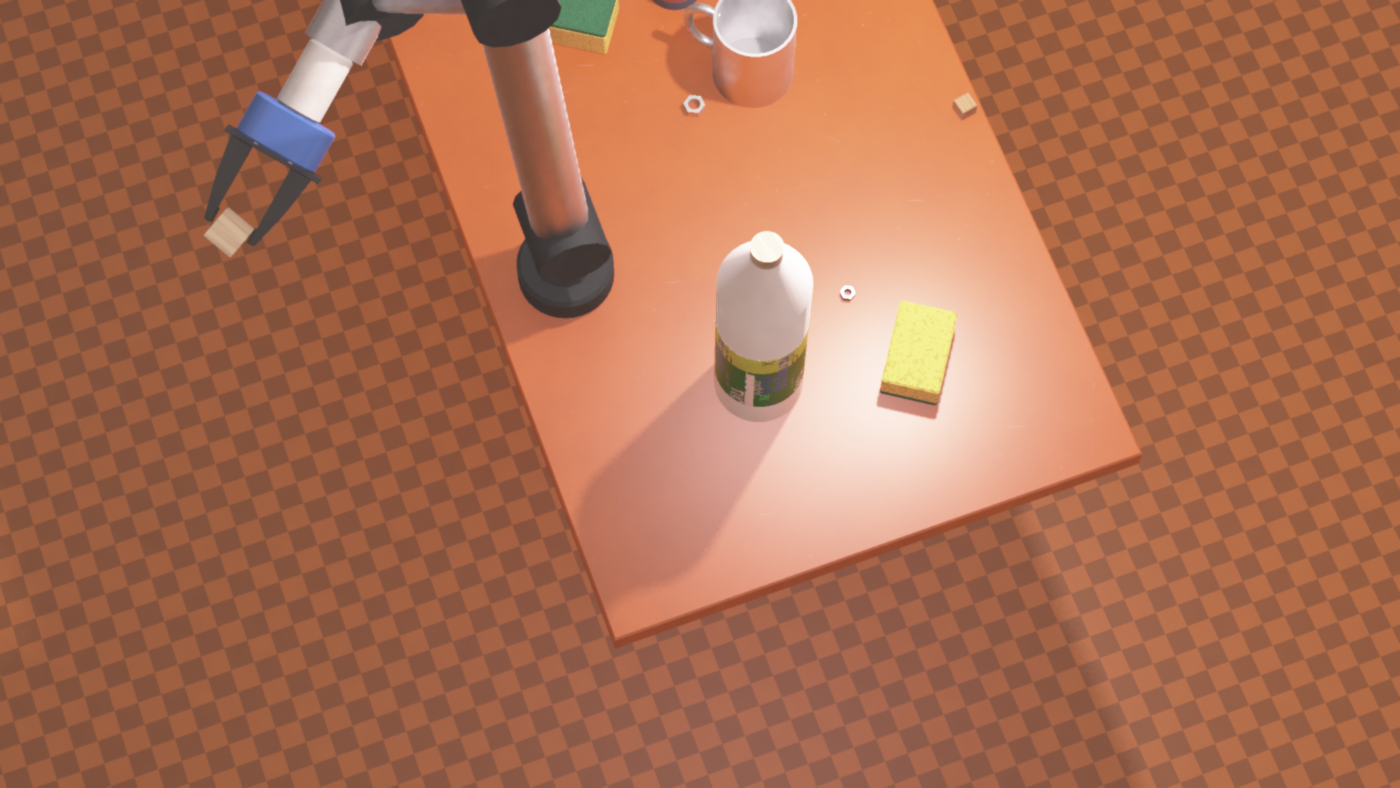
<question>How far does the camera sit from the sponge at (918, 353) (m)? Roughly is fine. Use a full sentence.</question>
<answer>From the lens, the sponge at (918, 353) is about 2.7 metres away.</answer>
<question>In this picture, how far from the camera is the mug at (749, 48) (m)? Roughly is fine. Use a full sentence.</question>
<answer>The z-distance from the camera to the mug at (749, 48) is 2.9 metres.</answer>
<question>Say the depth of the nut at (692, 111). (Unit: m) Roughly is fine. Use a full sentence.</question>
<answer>The distance between the lens and the nut at (692, 111) is 2.8 metres.</answer>
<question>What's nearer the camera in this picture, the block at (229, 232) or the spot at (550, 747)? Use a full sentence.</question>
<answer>For the block at (229, 232) versus the spot at (550, 747), closer to the camera is the block at (229, 232).</answer>
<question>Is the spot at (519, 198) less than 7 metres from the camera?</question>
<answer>Yes</answer>
